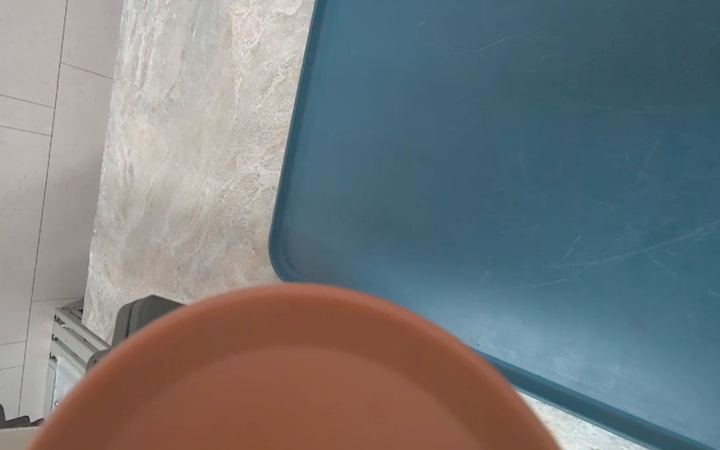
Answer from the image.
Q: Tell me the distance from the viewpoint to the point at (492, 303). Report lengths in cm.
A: 31.9cm
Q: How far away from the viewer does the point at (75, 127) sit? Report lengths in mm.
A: 592mm
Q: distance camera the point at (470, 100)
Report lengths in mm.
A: 330mm
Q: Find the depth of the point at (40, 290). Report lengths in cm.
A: 59.8cm
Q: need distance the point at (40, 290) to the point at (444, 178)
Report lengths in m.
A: 0.616m
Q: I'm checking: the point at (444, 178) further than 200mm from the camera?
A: Yes
